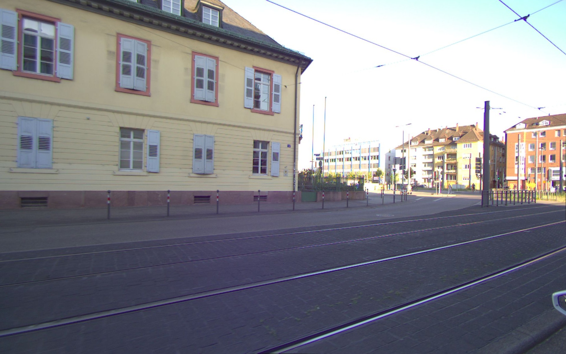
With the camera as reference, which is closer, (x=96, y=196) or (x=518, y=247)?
(x=518, y=247)

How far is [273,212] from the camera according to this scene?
13162 millimetres

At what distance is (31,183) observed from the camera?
12111 mm

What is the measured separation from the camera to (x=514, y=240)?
23.4ft

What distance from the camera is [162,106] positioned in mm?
14651

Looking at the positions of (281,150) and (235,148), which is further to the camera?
(281,150)

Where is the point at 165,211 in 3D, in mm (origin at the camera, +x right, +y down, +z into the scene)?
(-4982, 1303, 12042)

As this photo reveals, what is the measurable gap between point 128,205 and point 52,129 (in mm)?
4335

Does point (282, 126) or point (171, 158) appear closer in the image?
point (171, 158)

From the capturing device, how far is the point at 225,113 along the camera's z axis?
16.3 meters

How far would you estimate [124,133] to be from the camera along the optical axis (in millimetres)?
14362

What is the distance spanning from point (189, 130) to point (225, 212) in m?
5.50

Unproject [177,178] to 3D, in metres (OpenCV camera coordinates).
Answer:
(-5.59, -0.05, 15.11)

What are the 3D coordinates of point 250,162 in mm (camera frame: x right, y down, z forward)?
(-2060, -977, 17216)

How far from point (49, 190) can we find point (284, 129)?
12.1m

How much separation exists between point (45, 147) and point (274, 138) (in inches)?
441

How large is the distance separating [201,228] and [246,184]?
8.41 metres

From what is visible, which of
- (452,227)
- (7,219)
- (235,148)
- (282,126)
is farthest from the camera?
(282,126)

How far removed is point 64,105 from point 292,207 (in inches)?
438

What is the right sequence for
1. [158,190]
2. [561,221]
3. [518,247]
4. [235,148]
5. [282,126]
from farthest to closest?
1. [282,126]
2. [235,148]
3. [158,190]
4. [561,221]
5. [518,247]

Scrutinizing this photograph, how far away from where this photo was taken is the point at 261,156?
17820 millimetres

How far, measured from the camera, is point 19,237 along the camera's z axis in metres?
7.12

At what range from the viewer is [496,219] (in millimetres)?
10656
